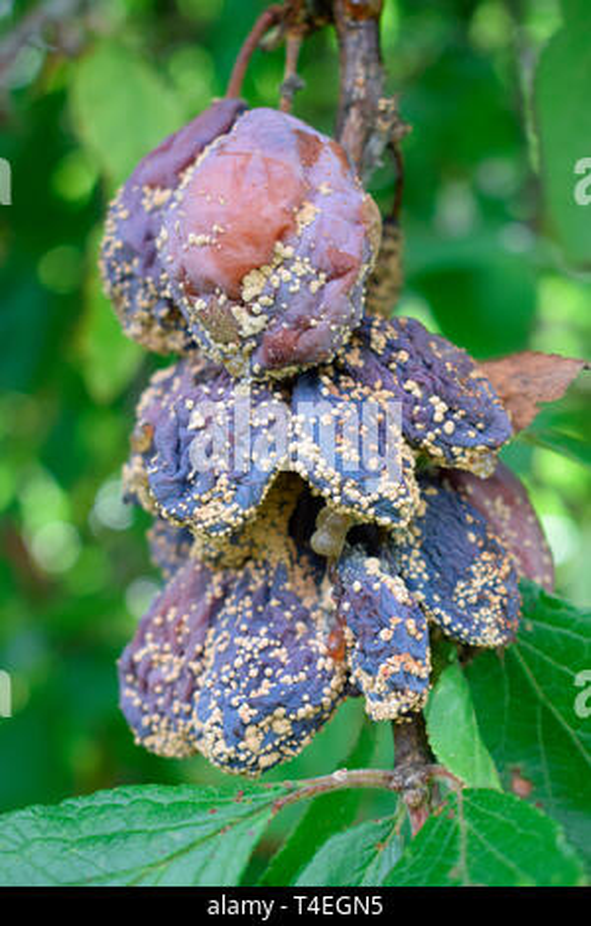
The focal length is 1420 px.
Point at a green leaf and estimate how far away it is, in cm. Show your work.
Position in the image: (487, 846)
Endpoints: (404, 852), (568, 846)
Size in the image = √((568 - 404)² + (852 - 846)²) = 164 px
True size ≈ 2.4 cm
Distance = focal length × true size / size in the image = 1420 × 2.4 / 164 = 20.8 cm
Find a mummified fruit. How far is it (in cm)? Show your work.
Position in the image: (268, 245)
Endpoints: (264, 373), (274, 111)
Size in the image = √((274 - 264)² + (373 - 111)²) = 262 px
True size ≈ 3.9 cm
Distance = focal length × true size / size in the image = 1420 × 3.9 / 262 = 21.1 cm
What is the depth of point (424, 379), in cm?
22.0
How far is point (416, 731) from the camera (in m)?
0.226
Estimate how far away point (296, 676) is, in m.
0.217
